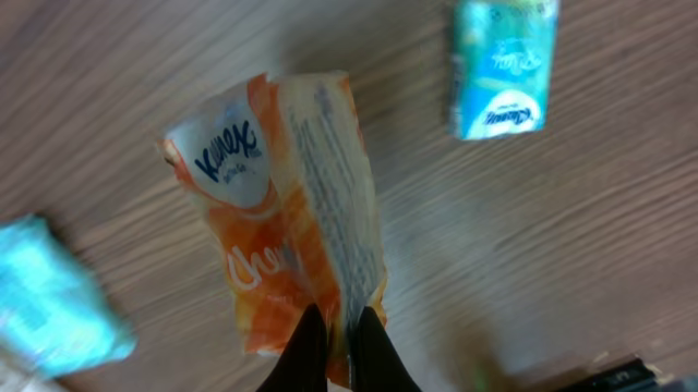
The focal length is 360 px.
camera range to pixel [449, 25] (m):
0.21
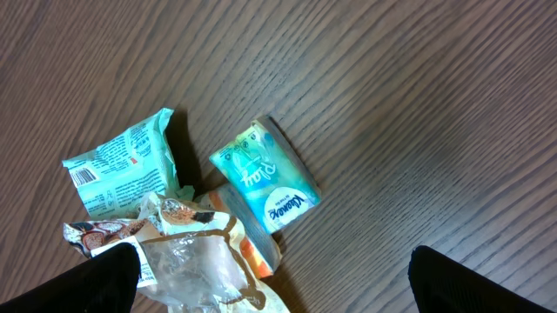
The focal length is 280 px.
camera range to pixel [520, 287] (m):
0.21
